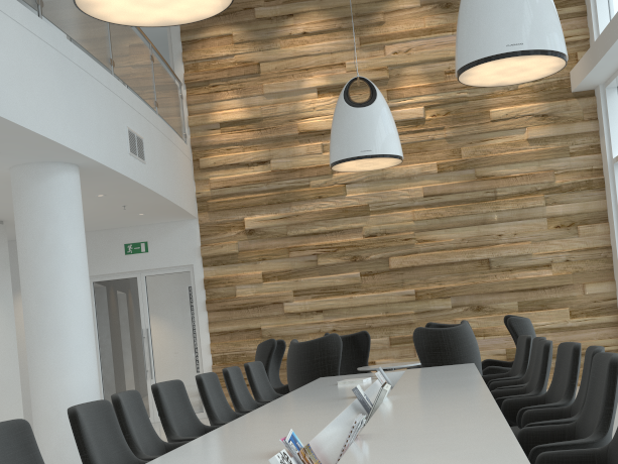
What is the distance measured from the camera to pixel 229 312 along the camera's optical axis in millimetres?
13813

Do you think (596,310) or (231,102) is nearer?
(596,310)

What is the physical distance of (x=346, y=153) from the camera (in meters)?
10.3

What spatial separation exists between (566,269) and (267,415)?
8.65 m

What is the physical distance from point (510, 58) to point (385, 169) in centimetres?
680

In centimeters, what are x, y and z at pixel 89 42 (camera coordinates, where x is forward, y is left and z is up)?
(954, 225, 193)

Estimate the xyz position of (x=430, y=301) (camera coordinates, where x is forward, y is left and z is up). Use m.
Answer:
(13.23, -1.82, -1.03)

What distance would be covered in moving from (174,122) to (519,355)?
23.1 ft

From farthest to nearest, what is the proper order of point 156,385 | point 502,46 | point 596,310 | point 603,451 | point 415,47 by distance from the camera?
point 415,47
point 596,310
point 502,46
point 156,385
point 603,451

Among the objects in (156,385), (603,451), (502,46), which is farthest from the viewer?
(502,46)

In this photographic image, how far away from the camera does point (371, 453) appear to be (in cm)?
326

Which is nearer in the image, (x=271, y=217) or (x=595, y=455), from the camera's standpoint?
(x=595, y=455)

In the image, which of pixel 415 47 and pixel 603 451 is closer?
pixel 603 451

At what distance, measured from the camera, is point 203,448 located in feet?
13.0

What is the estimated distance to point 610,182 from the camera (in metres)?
12.7

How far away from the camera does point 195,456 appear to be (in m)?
3.71

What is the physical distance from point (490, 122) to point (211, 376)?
25.8ft

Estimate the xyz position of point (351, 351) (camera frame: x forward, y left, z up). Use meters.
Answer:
(11.86, -0.57, -1.60)

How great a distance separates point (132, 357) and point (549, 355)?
9.30 m

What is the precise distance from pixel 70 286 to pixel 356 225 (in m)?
5.61

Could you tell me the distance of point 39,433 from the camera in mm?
8728

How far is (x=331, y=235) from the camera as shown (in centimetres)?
1361

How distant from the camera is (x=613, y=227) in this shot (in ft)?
41.4
